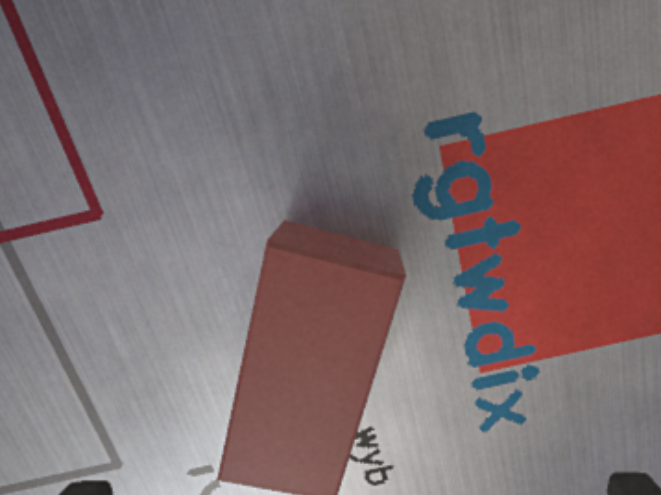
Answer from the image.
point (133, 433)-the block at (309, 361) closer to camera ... The block at (309, 361)
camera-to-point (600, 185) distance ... 133 millimetres
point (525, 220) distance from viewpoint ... 138 millimetres
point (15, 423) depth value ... 171 millimetres
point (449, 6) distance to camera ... 124 millimetres
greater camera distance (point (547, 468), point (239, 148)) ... Point (547, 468)
